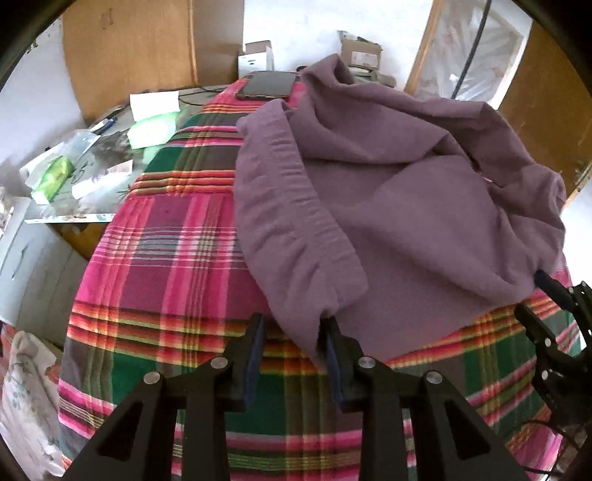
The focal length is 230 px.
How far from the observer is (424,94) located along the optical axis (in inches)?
42.47

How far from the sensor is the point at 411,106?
0.569 feet

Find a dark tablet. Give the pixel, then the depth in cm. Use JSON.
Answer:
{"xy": [268, 85], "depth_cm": 28.3}

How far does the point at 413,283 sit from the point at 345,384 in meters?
0.101

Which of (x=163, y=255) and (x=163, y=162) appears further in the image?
(x=163, y=162)

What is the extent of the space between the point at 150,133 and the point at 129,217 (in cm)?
36.1

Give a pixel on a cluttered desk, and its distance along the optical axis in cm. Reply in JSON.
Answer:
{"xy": [111, 167], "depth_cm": 33.7}

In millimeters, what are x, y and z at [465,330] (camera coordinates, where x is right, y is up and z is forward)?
(137, -56, 137)

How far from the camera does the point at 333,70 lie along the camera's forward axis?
0.156 meters

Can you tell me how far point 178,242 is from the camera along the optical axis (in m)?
0.149

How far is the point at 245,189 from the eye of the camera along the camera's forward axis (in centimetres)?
14.6

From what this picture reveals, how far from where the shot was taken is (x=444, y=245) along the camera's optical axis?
145 millimetres

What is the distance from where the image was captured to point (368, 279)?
0.141 m

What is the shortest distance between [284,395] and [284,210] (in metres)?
0.108

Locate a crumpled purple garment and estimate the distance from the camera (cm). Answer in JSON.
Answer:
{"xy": [388, 185], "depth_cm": 17.8}

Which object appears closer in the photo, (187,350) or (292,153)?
(187,350)

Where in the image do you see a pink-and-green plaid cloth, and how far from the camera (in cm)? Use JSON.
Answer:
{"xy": [165, 259], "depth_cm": 14.2}

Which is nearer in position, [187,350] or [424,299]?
[187,350]

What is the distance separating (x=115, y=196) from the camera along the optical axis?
0.322m

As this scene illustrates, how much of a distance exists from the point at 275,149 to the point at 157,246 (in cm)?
11.1

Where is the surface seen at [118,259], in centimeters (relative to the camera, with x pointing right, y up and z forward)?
(-13.5, 0.1, 13.7)
